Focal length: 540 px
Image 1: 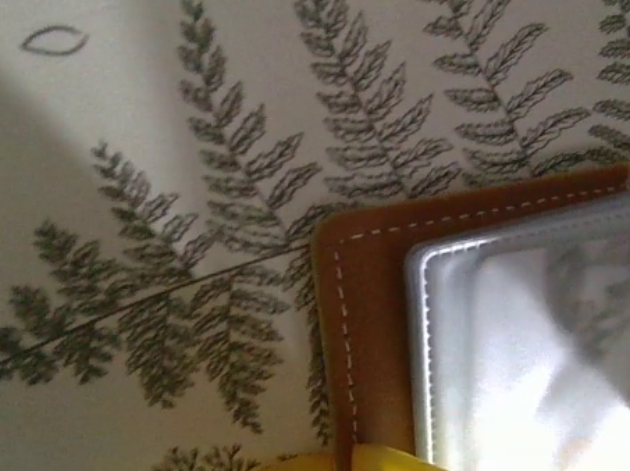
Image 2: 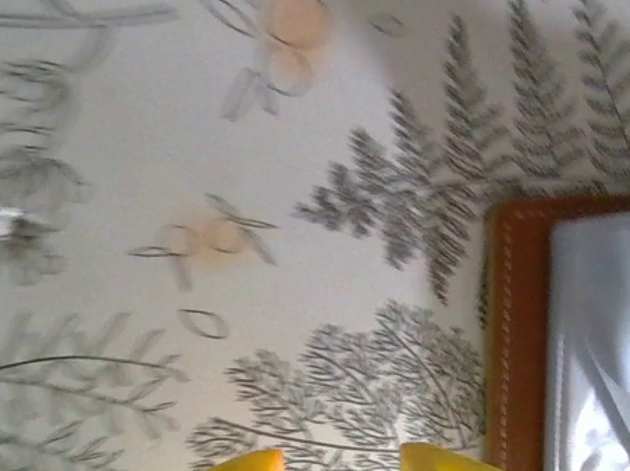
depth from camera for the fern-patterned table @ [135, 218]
In this image, the depth of the fern-patterned table @ [135, 218] is roughly 10.0cm.
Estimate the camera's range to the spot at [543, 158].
The distance between the camera and the spot at [543, 158] comes out to 12.8cm.
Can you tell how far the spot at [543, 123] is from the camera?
The spot at [543, 123] appears at a camera distance of 12.7cm.
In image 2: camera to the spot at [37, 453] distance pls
Measured from the camera, the spot at [37, 453] is 9.7cm away.
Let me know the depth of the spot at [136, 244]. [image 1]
The spot at [136, 244] is at a depth of 7.3cm.
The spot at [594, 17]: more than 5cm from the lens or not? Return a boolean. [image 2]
True
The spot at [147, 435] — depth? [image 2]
Measured from the camera, the spot at [147, 435] is 10.3cm away.
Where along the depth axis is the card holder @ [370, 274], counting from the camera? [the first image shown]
The distance between the lens and the card holder @ [370, 274] is 8.3cm.
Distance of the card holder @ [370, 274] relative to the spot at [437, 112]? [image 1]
The distance separating the spot at [437, 112] and the card holder @ [370, 274] is roughly 2.8cm.
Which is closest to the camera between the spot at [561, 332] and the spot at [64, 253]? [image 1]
Checking the spot at [561, 332] against the spot at [64, 253], the one with less depth is the spot at [64, 253].
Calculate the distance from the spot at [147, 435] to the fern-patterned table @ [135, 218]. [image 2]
Measured point to point, the spot at [147, 435] and the fern-patterned table @ [135, 218] are 4.2cm apart.
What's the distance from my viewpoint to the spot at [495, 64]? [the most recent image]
The depth of the spot at [495, 64] is 12.2cm.
